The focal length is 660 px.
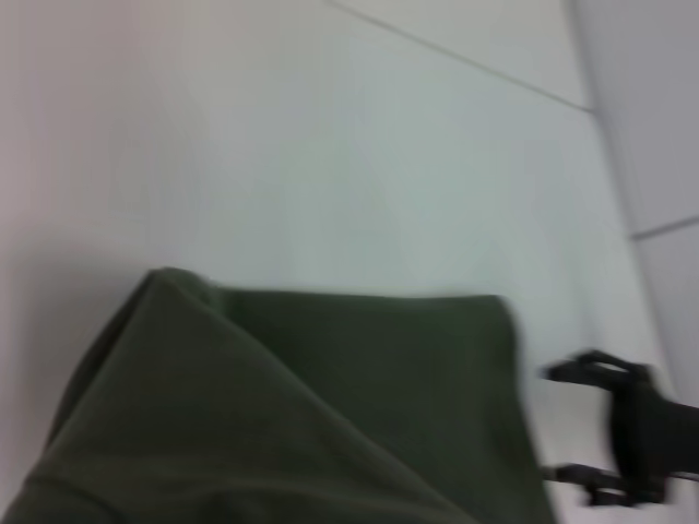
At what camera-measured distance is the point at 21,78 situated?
0.302 metres

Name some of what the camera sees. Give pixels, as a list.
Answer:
- shirt (274, 405)

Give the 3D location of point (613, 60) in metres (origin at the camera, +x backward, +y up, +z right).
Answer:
(-0.862, 0.265, 0.348)

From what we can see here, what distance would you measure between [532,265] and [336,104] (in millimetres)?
284

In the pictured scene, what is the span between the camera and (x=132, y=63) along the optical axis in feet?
1.155

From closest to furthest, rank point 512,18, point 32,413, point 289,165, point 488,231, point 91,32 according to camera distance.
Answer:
point 32,413, point 91,32, point 289,165, point 488,231, point 512,18

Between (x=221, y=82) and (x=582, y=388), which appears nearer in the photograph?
(x=221, y=82)

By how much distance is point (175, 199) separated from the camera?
347 mm

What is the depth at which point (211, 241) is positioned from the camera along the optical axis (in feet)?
1.171

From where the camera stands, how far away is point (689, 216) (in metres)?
0.807

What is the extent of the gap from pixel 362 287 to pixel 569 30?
63.3 cm

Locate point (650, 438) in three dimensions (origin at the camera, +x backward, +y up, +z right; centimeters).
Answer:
(-47.6, -12.2, 21.8)

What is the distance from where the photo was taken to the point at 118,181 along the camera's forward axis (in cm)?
32.5

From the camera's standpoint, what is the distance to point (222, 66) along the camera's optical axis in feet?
1.319

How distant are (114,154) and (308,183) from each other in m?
0.137

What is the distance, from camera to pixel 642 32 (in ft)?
2.747

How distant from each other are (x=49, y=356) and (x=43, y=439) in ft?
0.109

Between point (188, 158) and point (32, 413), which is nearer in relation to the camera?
point (32, 413)
